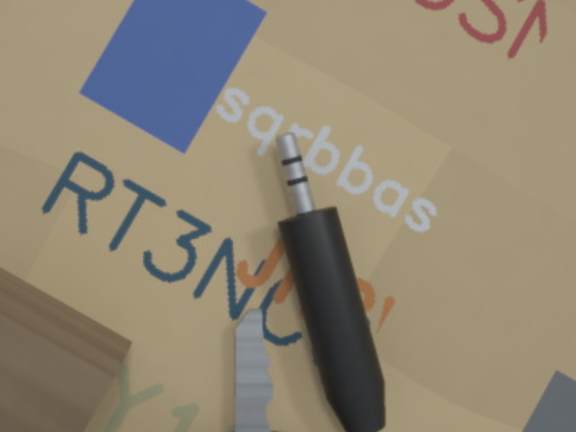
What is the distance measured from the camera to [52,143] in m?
0.16

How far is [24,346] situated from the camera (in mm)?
128

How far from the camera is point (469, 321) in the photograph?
163 mm

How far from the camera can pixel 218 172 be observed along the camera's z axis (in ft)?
0.52

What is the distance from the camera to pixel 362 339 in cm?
15.2

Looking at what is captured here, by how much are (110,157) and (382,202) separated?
0.05 m

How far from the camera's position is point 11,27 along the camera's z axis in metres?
0.15

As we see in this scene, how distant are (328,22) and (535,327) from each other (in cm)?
6.5

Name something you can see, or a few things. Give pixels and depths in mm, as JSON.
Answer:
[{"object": "plug", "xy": [331, 303], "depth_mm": 150}]

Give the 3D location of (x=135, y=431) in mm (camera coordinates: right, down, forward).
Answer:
(-26, 36, 159)

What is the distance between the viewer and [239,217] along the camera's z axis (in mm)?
159

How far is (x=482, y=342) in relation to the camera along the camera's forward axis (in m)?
0.16

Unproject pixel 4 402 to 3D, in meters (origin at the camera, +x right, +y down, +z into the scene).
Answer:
(-0.039, 0.025, 0.128)
